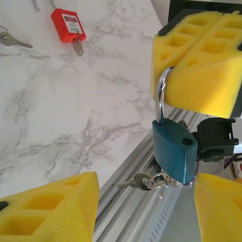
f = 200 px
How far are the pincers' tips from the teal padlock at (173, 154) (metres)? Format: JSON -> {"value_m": 0.019}
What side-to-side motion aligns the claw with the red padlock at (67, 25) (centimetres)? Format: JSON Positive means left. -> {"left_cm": 12.6}
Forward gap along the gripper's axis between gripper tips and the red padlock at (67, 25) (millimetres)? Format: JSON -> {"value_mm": 270}
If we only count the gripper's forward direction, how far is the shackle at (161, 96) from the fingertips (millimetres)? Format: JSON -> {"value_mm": 14}
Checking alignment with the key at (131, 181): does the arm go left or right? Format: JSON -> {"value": "left"}
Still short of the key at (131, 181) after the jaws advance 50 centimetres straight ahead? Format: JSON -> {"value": false}
